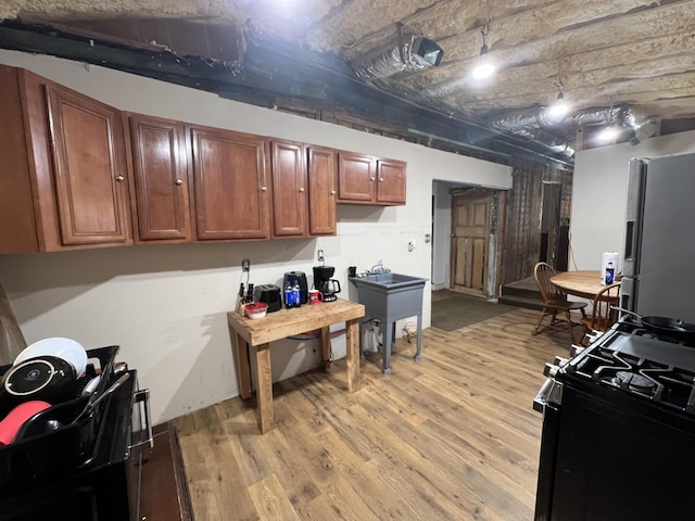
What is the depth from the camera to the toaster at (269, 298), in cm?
234.8
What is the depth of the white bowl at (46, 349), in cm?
108.6
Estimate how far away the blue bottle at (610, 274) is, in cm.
308.6
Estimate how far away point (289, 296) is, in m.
2.438
